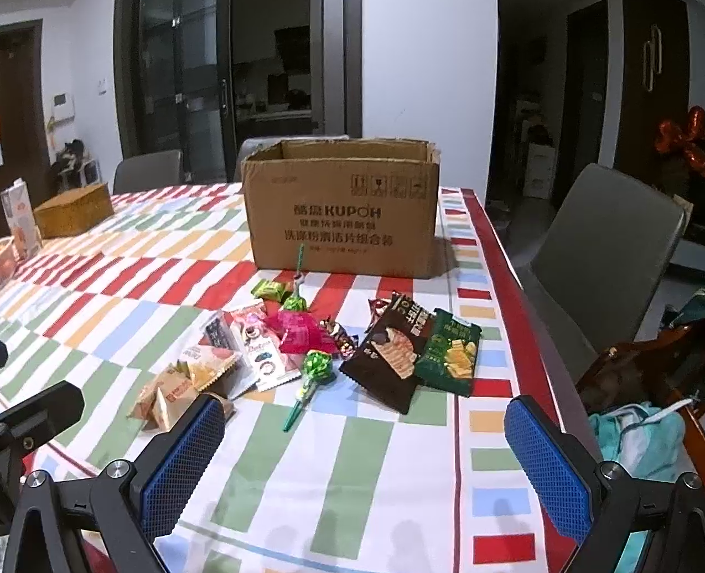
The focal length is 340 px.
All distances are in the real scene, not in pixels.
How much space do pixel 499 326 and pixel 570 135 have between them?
11.116ft

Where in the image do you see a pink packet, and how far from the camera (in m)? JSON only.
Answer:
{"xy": [299, 335], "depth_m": 0.292}

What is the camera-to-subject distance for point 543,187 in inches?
122.80

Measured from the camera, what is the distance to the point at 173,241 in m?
0.554

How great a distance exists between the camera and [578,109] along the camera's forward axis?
7.876 ft

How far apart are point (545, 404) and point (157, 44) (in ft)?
7.744

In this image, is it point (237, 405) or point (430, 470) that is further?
point (237, 405)

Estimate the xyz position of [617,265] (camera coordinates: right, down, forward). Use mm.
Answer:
(551, -48, 554)

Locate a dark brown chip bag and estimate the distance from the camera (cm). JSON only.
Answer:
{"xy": [393, 351], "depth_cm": 27.9}

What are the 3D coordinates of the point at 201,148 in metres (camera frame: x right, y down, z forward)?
(-0.895, -0.817, 1.758)

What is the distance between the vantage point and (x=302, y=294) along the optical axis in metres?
0.398

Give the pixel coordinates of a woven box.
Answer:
[75,210]

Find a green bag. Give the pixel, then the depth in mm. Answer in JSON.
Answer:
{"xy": [449, 357], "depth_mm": 279}

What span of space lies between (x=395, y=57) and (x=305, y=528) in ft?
5.155

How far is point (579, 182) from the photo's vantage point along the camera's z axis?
2.282 feet

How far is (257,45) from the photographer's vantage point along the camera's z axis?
3011 mm

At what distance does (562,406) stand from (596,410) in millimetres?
286

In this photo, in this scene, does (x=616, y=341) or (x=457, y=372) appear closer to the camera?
(x=457, y=372)

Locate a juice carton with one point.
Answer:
(20, 218)

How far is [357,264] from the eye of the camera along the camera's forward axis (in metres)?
0.423

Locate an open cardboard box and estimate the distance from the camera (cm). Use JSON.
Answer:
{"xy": [343, 210], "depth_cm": 38.2}

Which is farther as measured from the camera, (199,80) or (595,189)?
(199,80)

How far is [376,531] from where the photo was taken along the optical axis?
0.552ft
